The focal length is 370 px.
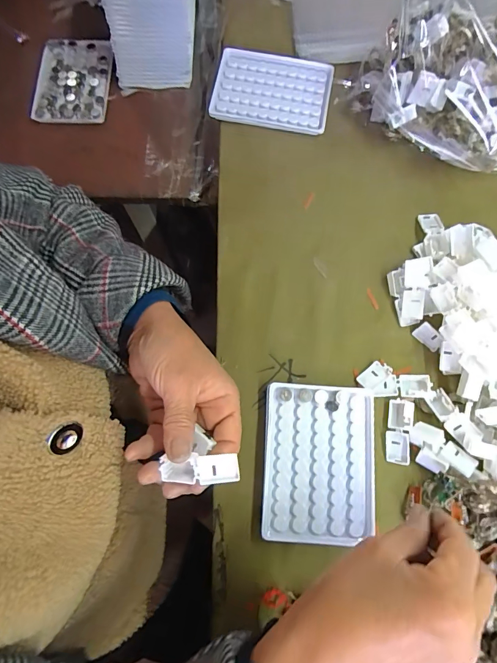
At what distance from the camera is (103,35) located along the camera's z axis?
508mm

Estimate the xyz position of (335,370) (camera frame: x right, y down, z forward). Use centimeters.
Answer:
(8.4, 3.7, 36.0)

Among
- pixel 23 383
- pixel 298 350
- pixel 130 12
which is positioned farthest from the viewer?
pixel 130 12

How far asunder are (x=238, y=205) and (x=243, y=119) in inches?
4.10

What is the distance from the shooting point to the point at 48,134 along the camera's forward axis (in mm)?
479

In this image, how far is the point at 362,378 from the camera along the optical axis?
1.162ft

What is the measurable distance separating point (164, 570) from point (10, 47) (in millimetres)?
722

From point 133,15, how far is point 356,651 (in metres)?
0.581

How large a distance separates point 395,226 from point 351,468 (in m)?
0.247

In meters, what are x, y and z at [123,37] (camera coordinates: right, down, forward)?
(-0.143, -0.337, 0.429)

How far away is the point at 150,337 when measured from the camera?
0.937ft

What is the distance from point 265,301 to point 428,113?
0.842ft

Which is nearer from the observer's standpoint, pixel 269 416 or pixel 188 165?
pixel 269 416

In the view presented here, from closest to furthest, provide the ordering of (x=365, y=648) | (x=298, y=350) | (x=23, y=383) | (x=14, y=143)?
1. (x=365, y=648)
2. (x=23, y=383)
3. (x=298, y=350)
4. (x=14, y=143)

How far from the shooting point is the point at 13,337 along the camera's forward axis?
0.231 meters

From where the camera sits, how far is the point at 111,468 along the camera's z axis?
273 millimetres

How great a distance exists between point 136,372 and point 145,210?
0.388 m

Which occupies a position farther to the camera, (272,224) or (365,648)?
(272,224)

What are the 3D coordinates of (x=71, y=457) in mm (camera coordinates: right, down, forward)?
(-120, 85, 253)

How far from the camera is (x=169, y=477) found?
10.31 inches

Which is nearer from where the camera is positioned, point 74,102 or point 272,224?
point 272,224

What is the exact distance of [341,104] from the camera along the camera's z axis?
426 mm

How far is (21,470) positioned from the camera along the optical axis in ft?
0.747
